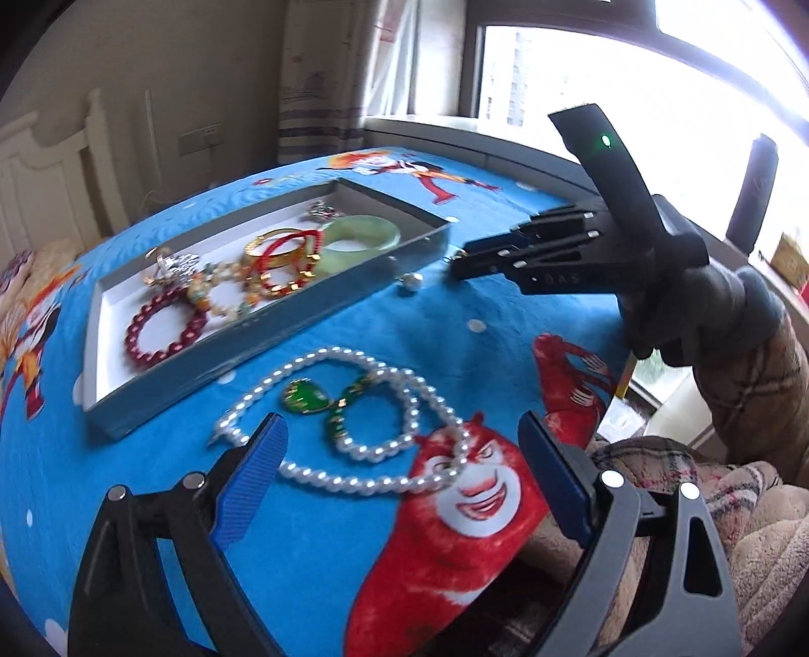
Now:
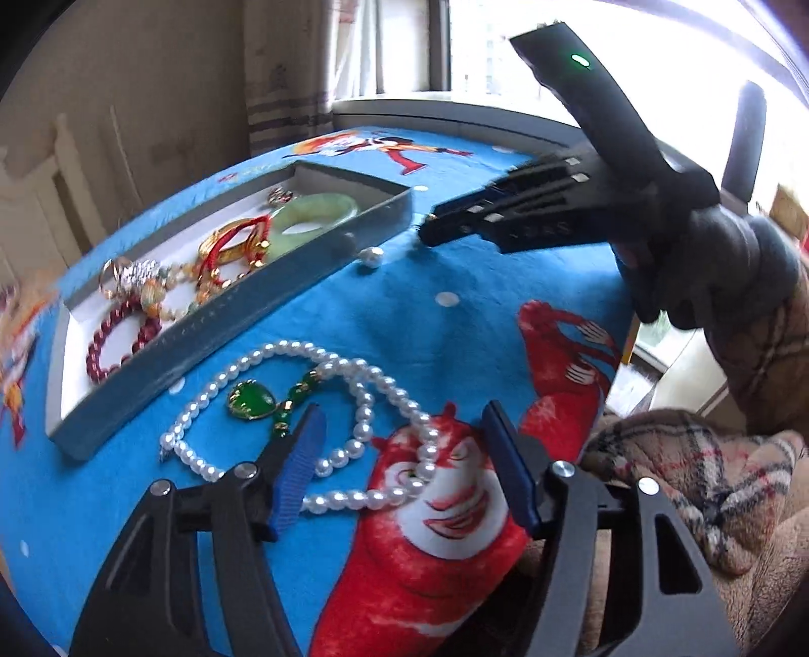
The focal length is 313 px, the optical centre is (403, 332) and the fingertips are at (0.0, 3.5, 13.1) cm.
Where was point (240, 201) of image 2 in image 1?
[283, 209]
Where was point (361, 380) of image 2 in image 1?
[407, 387]
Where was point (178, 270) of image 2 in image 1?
[224, 268]
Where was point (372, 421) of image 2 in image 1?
[418, 421]
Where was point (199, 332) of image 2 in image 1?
[252, 331]
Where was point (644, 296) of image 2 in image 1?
[639, 335]
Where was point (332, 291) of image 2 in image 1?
[377, 308]
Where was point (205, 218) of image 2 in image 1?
[248, 221]
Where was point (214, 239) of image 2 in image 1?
[259, 243]
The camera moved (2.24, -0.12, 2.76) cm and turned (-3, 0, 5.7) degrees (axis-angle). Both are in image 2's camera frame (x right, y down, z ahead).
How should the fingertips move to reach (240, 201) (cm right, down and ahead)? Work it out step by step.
Match in image 1: (283, 209)
Lens distortion: too large to triangulate
Estimated depth ≈ 26.5 cm
Right of the camera ≈ -16.4 cm
Down from the camera ≈ -13.3 cm
From the fingertips = (right, down, depth) - fingertips = (-16.4, -13.3, 26.5) - (0.0, 3.5, 13.1) = (-16.4, -16.8, 13.4) cm
Between the fingers? no
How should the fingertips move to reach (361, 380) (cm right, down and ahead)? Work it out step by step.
Match in image 1: (407, 387)
Lens distortion: small
Corrected for the turn = (407, 387) rotated by (3, 0, -5.7) degrees = (412, 370)
Parallax in x = 412 - 361 = 51 px
Pixels from centre = 412 - 403 = 9 px
Depth = (focal length × move right - pixels from centre × move ahead) / parallax = (313 × 2.24 - 9 × 2.76) / 51 = (701.12 - 24.84) / 51 = 676.28 / 51 = 13.3 cm
Right of the camera = (x - centre x) × depth / focal length = (361 - 403) × 13.3 / 313 = -1.8 cm
Down from the camera = (y - centre y) × depth / focal length = (380 - 332) × 13.3 / 313 = 2.0 cm
From the fingertips = (right, down, depth) - fingertips = (-1.8, 2.0, 13.3) - (0.0, 3.5, 13.1) = (-1.8, -1.5, 0.2) cm
Between the fingers? maybe
